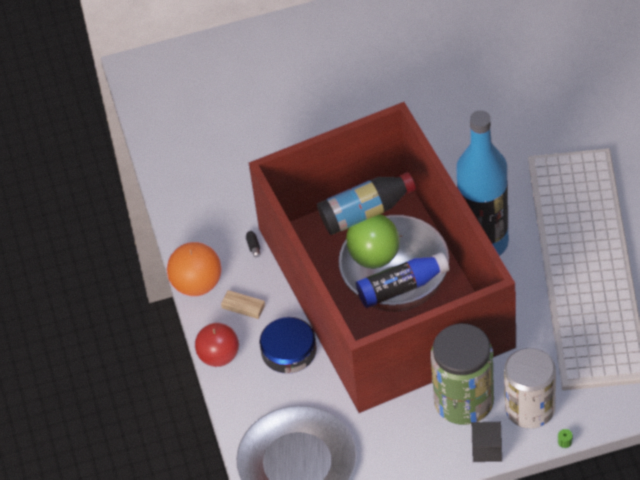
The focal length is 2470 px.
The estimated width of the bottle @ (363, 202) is 0.05 meters.
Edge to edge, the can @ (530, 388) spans 0.07 meters.
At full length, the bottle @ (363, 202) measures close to 0.15 meters.
